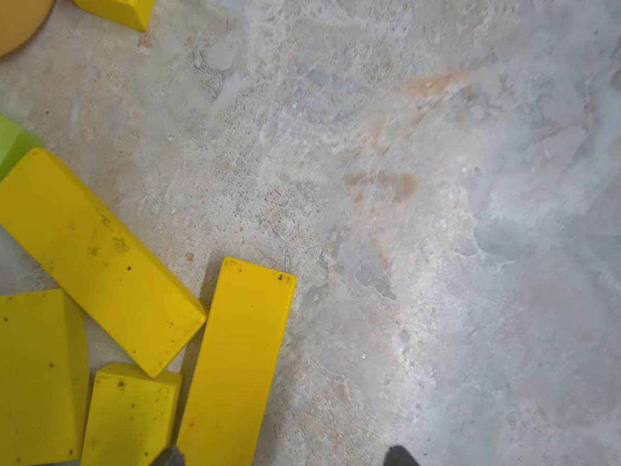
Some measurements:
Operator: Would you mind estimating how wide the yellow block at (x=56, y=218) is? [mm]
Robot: about 29 millimeters
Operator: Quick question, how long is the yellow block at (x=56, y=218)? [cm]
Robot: about 8.4 centimeters
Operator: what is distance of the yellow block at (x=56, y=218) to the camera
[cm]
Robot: about 12.7 centimeters
